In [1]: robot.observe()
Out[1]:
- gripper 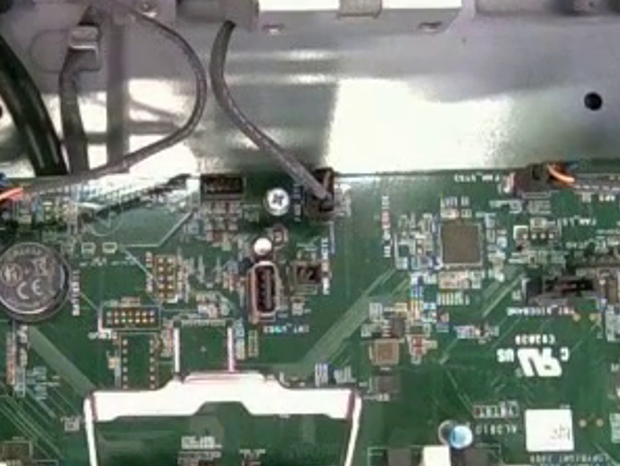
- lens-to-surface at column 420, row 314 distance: 24.1 centimeters
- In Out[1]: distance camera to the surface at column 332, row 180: 22.9 centimeters
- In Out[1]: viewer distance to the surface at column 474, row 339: 24.2 centimeters
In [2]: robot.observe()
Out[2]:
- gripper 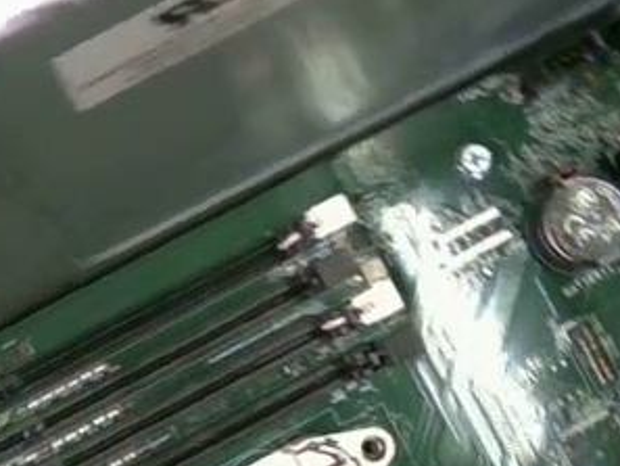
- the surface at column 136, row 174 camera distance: 13.0 centimeters
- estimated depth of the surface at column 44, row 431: 17.3 centimeters
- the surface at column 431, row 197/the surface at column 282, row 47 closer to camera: the surface at column 282, row 47
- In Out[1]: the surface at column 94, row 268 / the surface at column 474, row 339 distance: 10.9 centimeters
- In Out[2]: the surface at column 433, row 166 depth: 20.1 centimeters
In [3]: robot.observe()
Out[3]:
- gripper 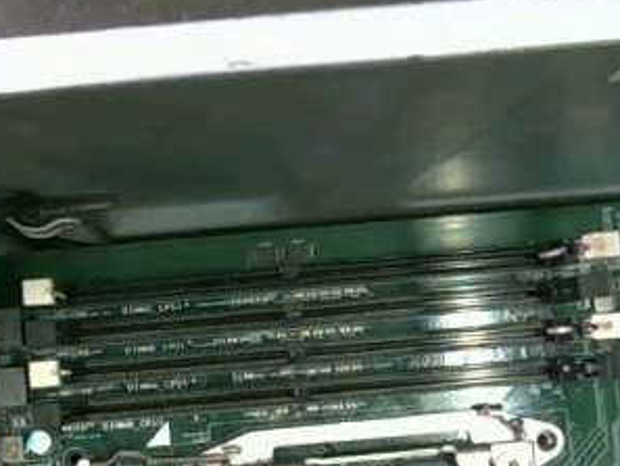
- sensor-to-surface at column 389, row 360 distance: 22.5 centimeters
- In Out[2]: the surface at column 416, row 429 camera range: 19.0 centimeters
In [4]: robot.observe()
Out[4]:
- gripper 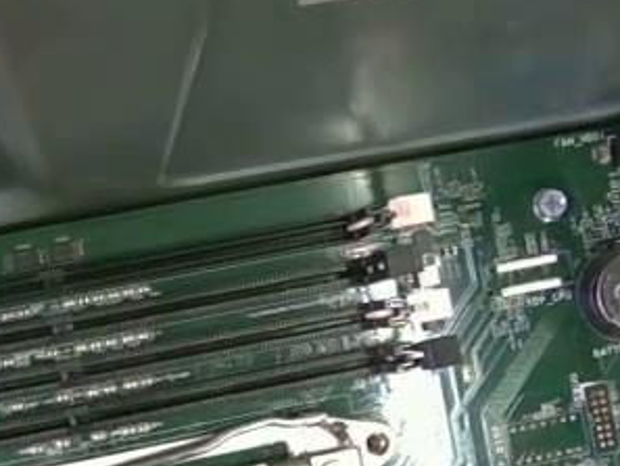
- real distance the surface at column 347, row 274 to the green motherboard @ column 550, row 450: 6.4 centimeters
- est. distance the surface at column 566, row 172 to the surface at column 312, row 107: 9.4 centimeters
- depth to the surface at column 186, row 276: 18.5 centimeters
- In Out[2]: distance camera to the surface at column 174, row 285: 18.4 centimeters
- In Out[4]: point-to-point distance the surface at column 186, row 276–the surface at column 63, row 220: 3.0 centimeters
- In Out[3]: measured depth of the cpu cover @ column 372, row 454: 21.9 centimeters
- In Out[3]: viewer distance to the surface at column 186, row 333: 21.7 centimeters
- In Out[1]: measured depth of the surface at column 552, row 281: 24.3 centimeters
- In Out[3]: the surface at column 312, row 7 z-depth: 7.9 centimeters
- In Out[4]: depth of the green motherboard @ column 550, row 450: 20.1 centimeters
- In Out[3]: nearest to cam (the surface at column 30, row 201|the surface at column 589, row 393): the surface at column 30, row 201
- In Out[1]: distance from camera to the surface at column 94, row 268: 23.0 centimeters
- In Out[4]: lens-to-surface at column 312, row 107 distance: 13.9 centimeters
